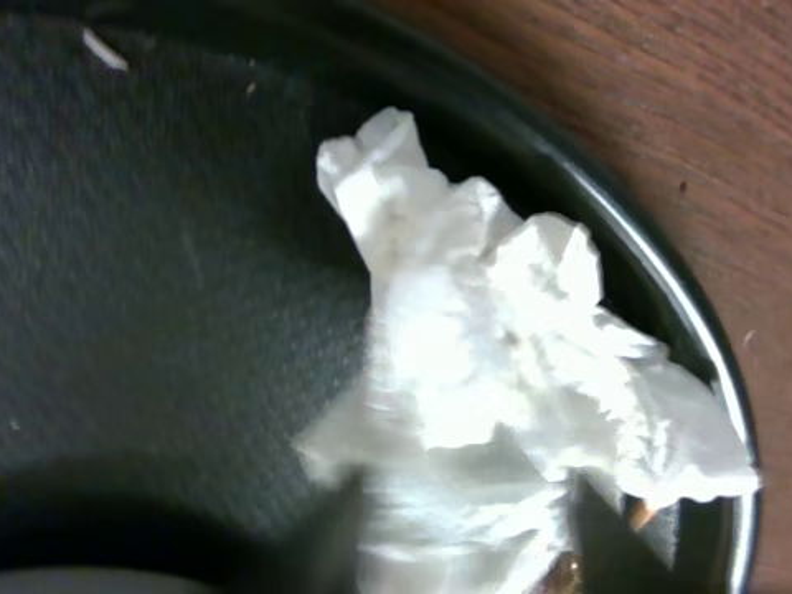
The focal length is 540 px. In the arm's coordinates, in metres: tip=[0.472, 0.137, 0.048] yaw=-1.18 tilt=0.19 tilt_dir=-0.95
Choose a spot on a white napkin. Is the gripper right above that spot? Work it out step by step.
White napkin: at (518, 393)
Going straight down, the gripper lands at: (459, 477)
Error right in the picture ≈ 0.013 m
Error up in the picture ≈ 0.012 m
Picture right, in the arm's axes = (cos(yaw), sin(yaw)) = (cos(-1.18), sin(-1.18)) = (0.381, -0.925)
Picture up, in the arm's axes = (-sin(yaw), cos(yaw)) = (0.925, 0.381)
Move = error right × picture right + error up × picture up = 0.013 × (0.381, -0.925) + 0.012 × (0.925, 0.381) = (0.016, -0.007) m
Target = tip + move = (0.472, 0.137) + (0.016, -0.007) = (0.488, 0.130) m
Distance to move = √(0.016² + (-0.007)²) = 0.017 m
Lined up (within 0.02 m)? 0.017 < 0.02, so yes
